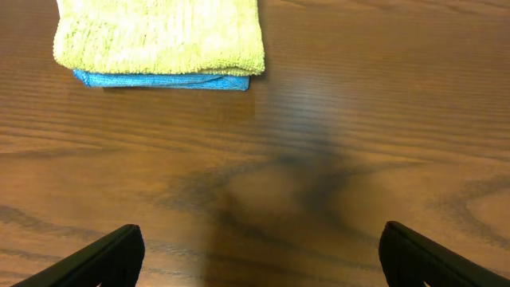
What side-to-side motion aligns the claw with the cloth at (121, 36) in mm? Just the number. Use signs: + is right. -104
Homework: given the wrist camera view, must the robot's hand move up or down to point directly at the cloth at (121, 36)? up
